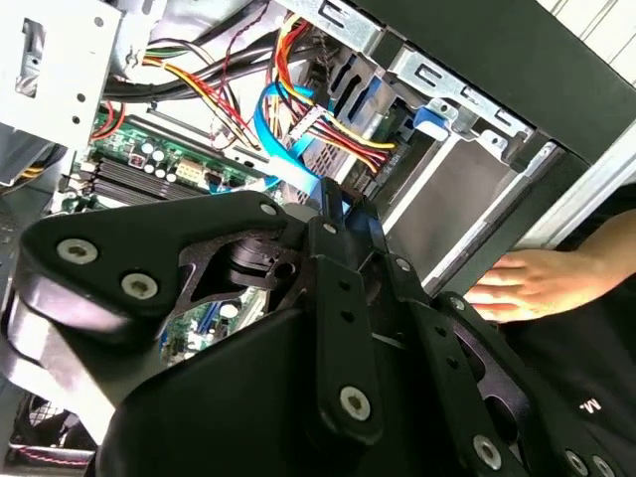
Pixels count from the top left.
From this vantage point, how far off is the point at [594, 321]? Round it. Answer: about 0.57 m
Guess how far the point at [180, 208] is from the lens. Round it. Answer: about 0.09 m
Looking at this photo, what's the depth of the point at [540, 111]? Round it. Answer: about 0.18 m
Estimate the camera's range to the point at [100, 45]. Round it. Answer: about 0.14 m
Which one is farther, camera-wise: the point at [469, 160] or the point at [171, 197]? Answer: the point at [171, 197]
